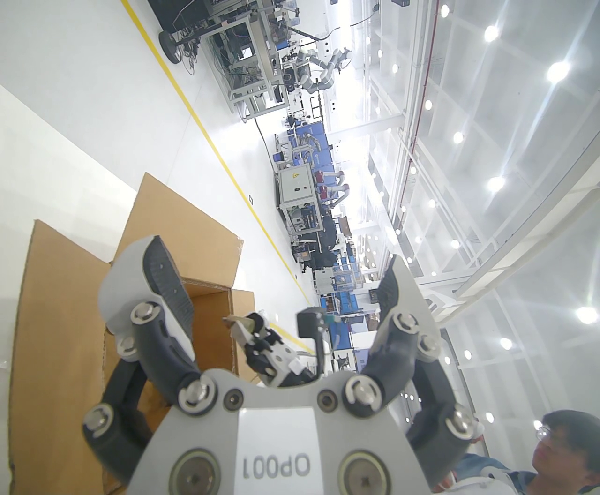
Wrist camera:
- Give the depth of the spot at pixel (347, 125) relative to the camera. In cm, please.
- 697.2 cm.
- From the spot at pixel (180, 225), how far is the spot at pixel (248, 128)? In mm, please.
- 4123 mm.
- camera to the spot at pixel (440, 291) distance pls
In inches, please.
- 259.3 in.
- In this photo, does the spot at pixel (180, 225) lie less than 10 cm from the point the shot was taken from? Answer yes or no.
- No.
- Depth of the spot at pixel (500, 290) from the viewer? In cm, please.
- 535.8 cm.
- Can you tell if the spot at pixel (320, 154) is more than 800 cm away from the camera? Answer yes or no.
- No.
